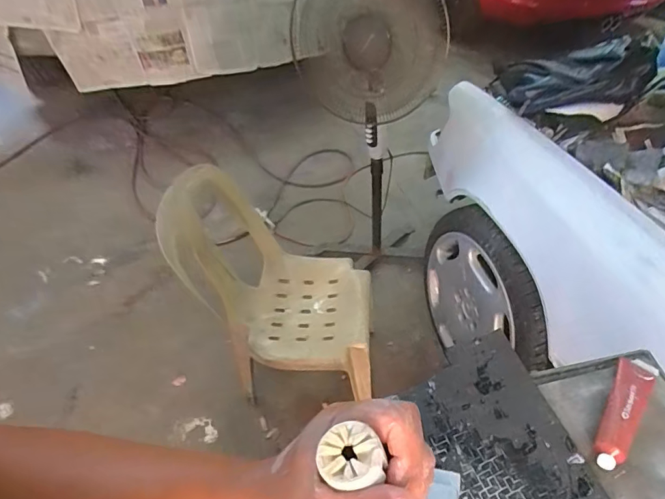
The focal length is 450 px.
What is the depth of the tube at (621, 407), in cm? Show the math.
Edges: (640, 359), (605, 471)
Actual size ≈ 14.9 cm
Size in the image = √((640 - 605)² + (471 - 359)²) = 117 px
Depth = focal length × actual size / size in the image = 450 × 14.9 / 117 = 57.3 cm
